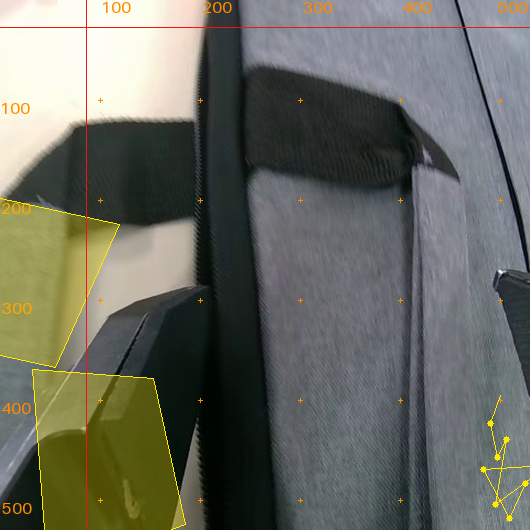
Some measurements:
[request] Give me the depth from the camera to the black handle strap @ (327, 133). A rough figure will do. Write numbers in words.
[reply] thirteen centimetres
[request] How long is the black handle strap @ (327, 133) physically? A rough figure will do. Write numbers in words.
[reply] six centimetres
